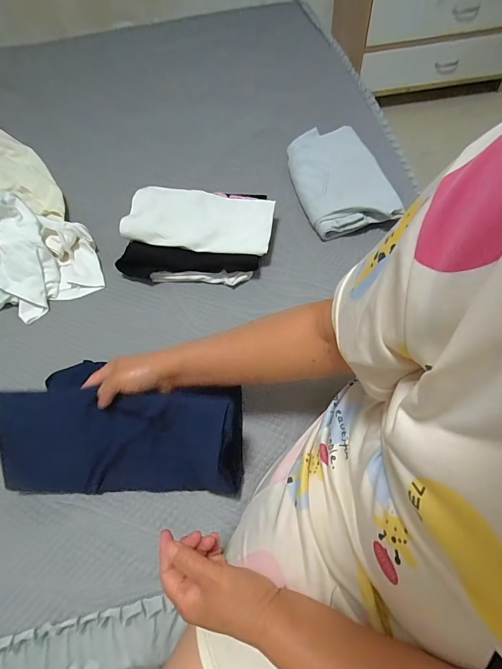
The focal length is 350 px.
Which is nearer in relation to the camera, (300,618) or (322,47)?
(300,618)

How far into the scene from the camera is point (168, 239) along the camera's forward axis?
659 millimetres

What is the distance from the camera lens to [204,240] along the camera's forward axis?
2.143 ft

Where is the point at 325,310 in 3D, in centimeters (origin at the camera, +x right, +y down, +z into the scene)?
(8.5, -2.7, 40.4)

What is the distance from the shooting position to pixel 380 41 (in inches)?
62.37

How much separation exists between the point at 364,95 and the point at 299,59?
0.668ft

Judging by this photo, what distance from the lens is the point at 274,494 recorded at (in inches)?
17.07

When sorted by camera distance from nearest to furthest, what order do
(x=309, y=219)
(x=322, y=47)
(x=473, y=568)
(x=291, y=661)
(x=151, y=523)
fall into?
(x=473, y=568) → (x=291, y=661) → (x=151, y=523) → (x=309, y=219) → (x=322, y=47)

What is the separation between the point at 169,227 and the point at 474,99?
1.844m

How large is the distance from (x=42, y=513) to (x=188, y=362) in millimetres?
319

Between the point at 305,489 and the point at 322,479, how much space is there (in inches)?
0.92

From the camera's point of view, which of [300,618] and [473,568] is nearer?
[473,568]

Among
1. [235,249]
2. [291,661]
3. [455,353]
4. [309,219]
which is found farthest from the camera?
[309,219]

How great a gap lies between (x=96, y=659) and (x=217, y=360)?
380 mm

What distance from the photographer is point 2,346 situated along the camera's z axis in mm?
626

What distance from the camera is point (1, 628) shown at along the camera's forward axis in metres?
0.432

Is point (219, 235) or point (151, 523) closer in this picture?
point (151, 523)

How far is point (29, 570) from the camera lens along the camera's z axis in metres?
0.467

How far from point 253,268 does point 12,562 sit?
1.865 ft

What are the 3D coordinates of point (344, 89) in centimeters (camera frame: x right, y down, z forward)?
(25.3, -66.5, 95.5)

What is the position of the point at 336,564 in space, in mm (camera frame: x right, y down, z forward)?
(86, 233, 356)

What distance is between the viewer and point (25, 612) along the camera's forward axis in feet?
1.446

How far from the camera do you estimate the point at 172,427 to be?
1.462 feet
